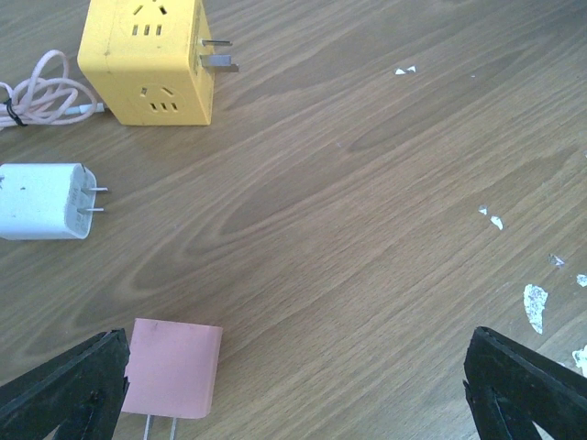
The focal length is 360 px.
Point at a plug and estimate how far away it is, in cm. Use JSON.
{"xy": [48, 199], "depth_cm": 19.4}
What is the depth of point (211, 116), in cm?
24.1
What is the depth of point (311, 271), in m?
0.210
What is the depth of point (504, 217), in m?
0.222
